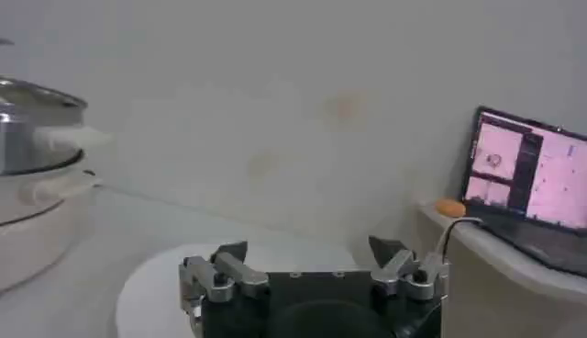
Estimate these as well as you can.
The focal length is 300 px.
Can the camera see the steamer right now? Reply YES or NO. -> YES
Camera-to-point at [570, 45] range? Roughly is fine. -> 68 cm
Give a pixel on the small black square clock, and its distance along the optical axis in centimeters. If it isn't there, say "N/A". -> N/A
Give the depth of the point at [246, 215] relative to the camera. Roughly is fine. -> 72 cm
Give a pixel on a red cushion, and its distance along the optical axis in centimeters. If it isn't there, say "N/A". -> N/A
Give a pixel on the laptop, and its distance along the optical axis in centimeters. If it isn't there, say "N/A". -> [532, 179], 71 cm
